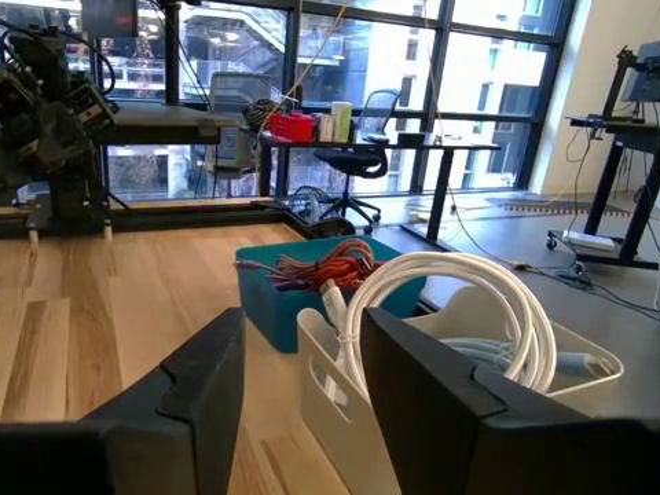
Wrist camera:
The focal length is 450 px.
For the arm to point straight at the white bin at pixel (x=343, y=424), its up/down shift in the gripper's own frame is 6 in down.
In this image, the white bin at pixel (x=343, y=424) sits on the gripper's right.
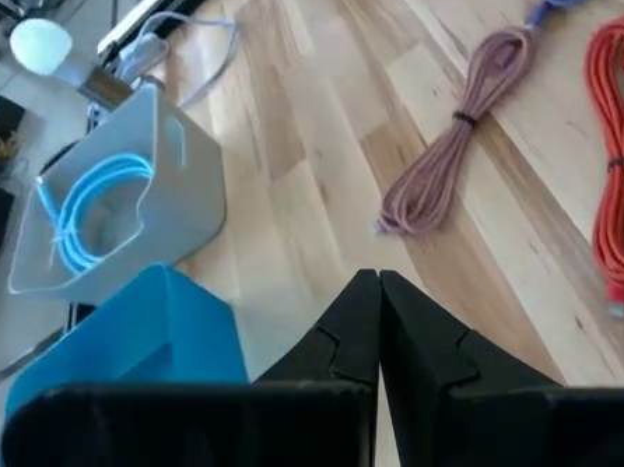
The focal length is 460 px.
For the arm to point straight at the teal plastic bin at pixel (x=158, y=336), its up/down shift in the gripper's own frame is 6 in down.
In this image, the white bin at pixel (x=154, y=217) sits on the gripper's left.
